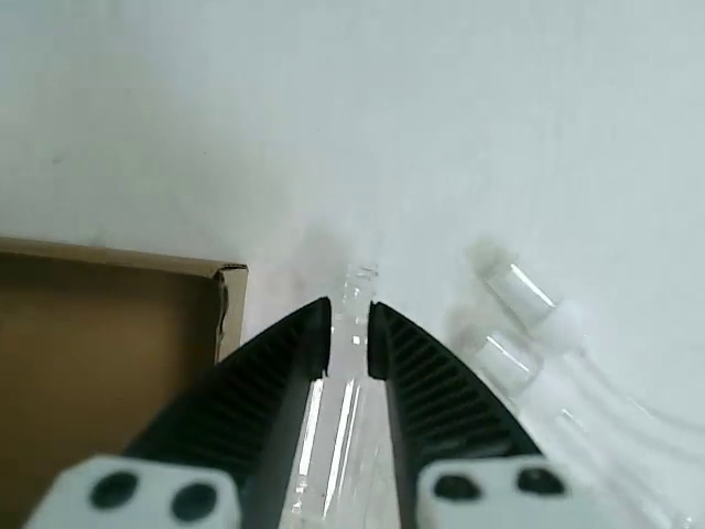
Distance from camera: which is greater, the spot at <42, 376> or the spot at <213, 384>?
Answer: The spot at <42, 376>.
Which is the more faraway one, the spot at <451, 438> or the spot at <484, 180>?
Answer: The spot at <484, 180>.
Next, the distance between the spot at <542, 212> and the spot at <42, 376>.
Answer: 224 millimeters.
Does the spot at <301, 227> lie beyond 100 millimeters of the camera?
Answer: Yes.
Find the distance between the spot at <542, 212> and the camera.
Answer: 224 millimeters.
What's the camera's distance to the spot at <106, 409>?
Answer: 204 millimeters.
